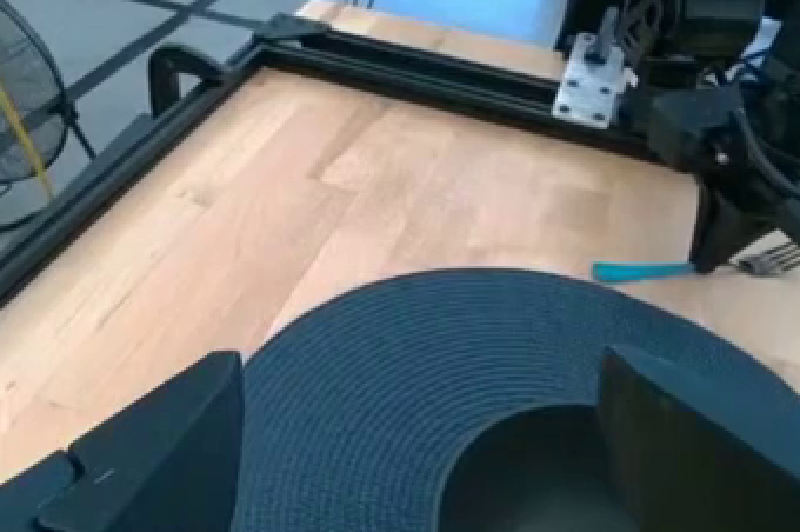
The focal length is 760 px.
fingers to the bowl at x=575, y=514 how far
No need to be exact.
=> 11 inches
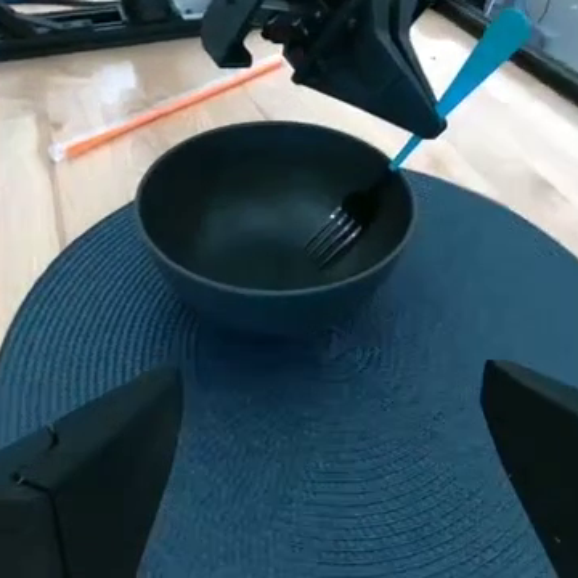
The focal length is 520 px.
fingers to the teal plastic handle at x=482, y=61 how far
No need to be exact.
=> 8 inches
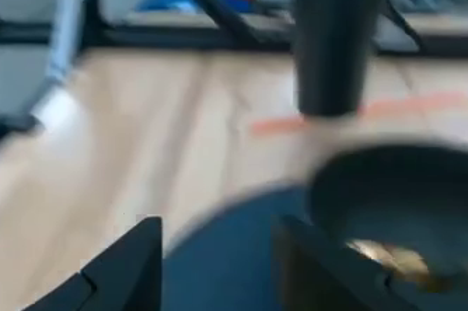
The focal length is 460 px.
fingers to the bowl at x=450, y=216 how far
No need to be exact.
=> 10 inches
